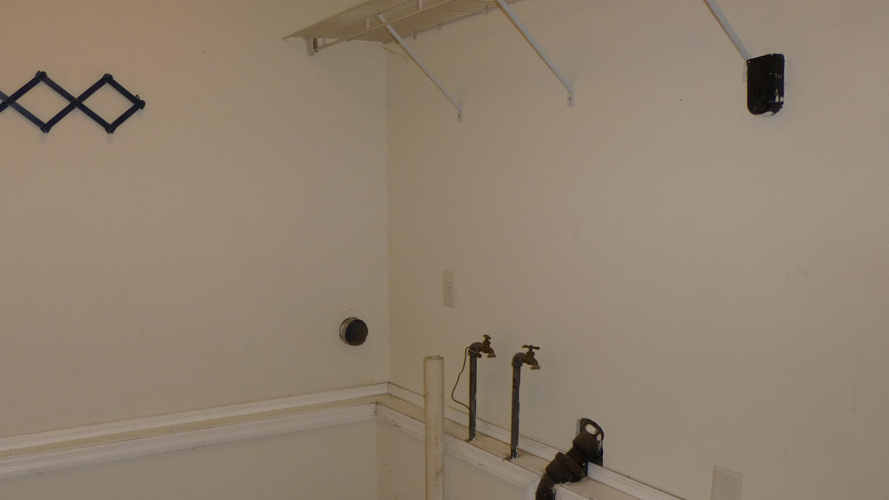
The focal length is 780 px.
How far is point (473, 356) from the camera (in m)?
2.314
